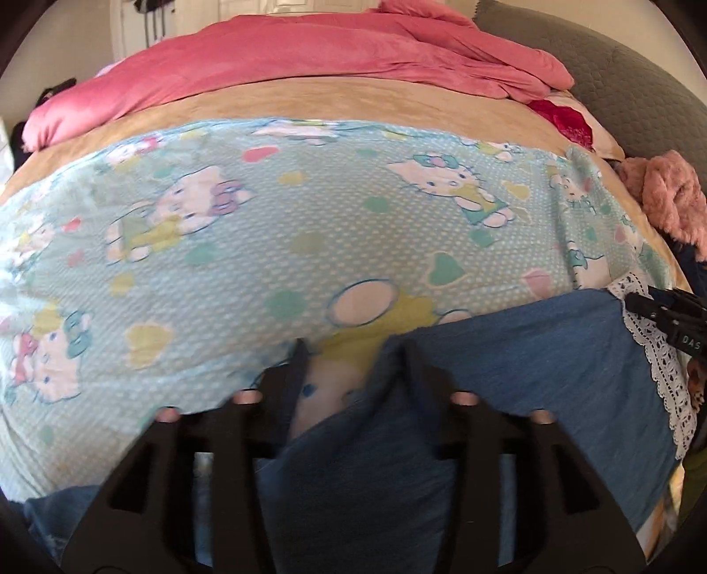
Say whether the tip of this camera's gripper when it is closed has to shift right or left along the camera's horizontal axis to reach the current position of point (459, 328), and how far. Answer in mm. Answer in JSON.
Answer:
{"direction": "right", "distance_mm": 52}

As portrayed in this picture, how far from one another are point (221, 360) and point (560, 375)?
0.595 ft

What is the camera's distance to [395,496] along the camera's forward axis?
0.263 ft

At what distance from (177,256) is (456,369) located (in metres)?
0.174

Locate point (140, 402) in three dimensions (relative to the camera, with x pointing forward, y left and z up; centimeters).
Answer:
(9.8, 10.9, -6.2)

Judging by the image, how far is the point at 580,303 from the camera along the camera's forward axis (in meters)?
0.147

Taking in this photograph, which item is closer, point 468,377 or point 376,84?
point 468,377

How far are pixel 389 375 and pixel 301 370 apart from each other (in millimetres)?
36

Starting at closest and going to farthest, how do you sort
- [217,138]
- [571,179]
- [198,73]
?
[217,138] → [571,179] → [198,73]

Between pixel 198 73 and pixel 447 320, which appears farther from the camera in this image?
pixel 198 73

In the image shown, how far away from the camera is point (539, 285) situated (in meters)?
0.172

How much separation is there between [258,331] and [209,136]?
0.246 meters

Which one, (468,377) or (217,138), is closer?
(468,377)

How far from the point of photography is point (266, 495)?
77mm

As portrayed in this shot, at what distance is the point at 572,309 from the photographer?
0.468ft

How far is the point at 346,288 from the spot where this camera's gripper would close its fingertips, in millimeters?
36

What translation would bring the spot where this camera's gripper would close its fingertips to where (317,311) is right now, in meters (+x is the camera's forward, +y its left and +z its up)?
(0.009, 0.018, 0.019)

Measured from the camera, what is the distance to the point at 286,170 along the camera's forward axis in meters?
0.209

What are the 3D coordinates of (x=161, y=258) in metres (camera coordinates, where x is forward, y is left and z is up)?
(0.149, 0.128, 0.016)

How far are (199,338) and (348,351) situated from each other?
0.255 ft

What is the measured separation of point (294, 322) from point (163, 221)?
136 millimetres

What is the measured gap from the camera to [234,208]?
17.8 centimetres

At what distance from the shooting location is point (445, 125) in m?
0.330

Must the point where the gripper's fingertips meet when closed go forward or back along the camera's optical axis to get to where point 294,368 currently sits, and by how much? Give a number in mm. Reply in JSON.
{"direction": "back", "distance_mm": 37}

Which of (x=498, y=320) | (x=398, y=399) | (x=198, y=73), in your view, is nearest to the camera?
(x=398, y=399)

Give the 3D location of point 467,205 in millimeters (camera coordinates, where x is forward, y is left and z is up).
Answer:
(214, -98, 66)

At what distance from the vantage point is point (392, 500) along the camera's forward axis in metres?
0.079
